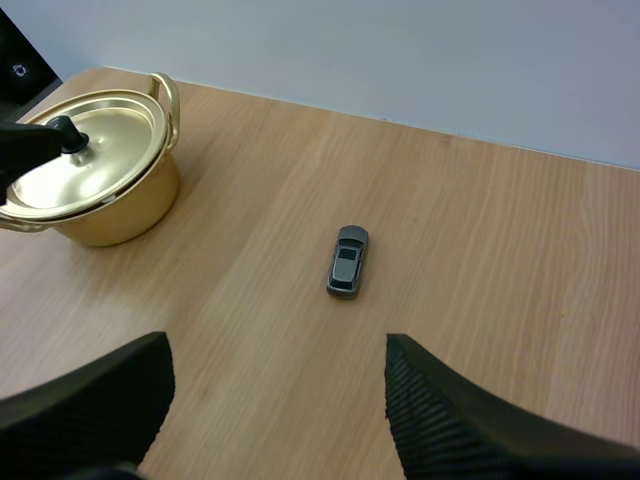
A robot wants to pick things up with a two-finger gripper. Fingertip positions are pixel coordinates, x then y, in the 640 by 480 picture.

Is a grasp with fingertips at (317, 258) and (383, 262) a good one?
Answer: Yes

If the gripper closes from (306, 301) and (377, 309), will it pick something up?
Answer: No

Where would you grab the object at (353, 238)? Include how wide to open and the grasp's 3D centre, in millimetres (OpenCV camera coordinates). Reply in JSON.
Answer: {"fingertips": [[322, 260], [376, 267]], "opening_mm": 47, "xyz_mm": [23, 17, 333]}

